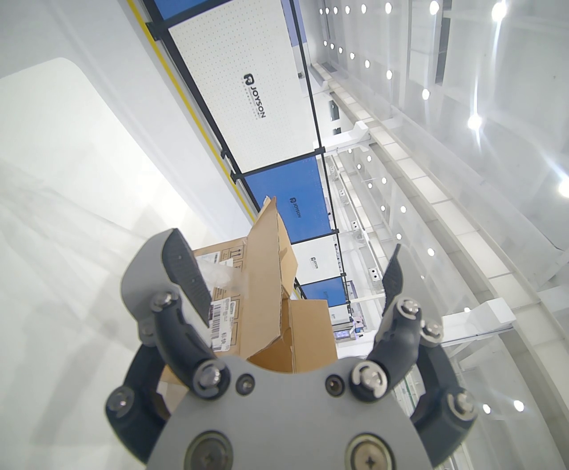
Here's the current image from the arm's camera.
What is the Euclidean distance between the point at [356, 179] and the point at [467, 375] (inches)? 252 inches.
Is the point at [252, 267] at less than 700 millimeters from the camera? Yes.
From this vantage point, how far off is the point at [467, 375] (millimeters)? 4866 millimeters.
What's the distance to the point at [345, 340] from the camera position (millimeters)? 6277 millimeters.
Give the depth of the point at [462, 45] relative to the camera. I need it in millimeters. 3429 millimeters.
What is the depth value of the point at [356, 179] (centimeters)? 755 centimeters.
